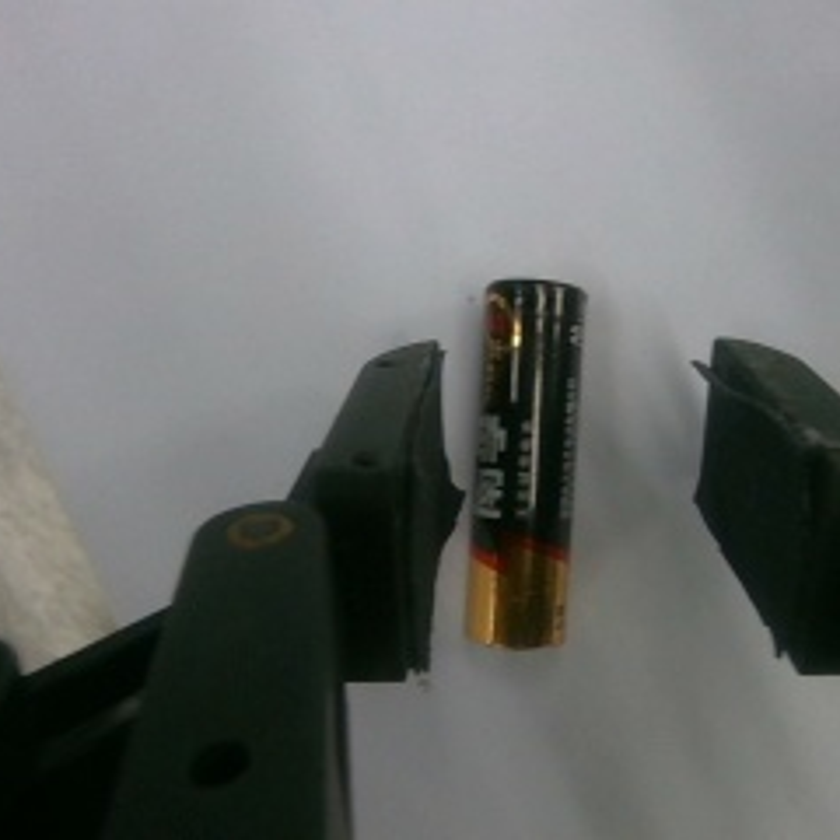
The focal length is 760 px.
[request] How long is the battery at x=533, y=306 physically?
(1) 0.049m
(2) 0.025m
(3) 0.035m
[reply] 1
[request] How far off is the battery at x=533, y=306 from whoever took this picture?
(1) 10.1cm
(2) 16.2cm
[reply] 1
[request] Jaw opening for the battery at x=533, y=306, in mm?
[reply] 13mm
